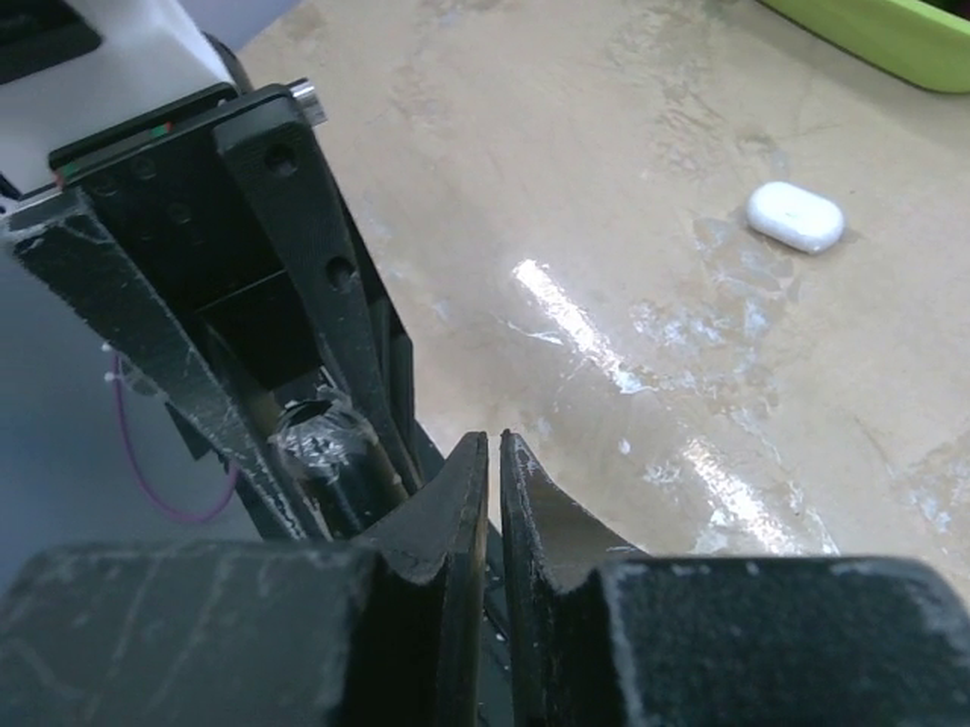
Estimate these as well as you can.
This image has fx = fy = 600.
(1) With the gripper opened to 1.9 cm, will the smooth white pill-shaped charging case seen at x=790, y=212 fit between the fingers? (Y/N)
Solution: N
